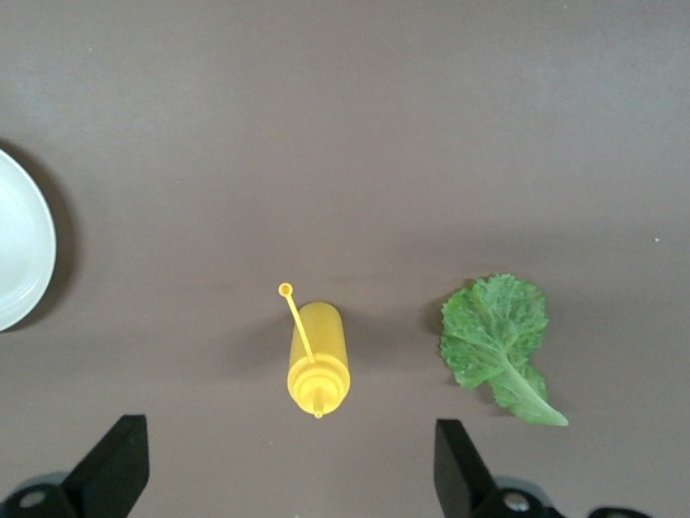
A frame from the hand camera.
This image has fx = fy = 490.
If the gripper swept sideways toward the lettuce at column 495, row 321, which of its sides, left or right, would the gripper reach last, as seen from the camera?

right

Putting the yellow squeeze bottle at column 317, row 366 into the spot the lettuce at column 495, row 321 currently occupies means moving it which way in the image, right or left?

right

